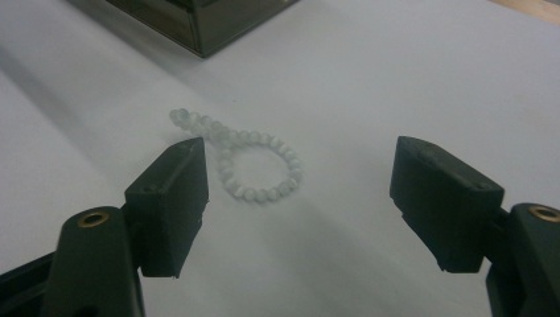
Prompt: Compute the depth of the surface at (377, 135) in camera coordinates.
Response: 16.9 cm

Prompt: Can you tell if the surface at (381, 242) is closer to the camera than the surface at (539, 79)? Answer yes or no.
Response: yes

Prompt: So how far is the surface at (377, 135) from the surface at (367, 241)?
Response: 6.6 cm

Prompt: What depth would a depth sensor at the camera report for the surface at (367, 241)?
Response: 13.2 cm

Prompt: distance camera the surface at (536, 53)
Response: 22.5 cm

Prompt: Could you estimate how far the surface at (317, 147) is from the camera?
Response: 16.1 cm

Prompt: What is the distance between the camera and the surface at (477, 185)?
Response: 7.1 cm

